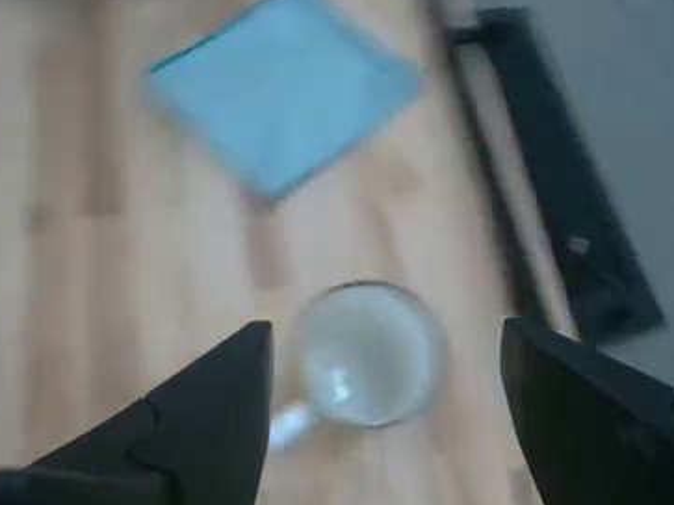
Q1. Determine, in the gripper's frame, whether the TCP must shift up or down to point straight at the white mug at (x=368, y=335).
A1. down

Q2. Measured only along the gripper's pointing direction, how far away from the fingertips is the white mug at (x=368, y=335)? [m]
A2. 0.240

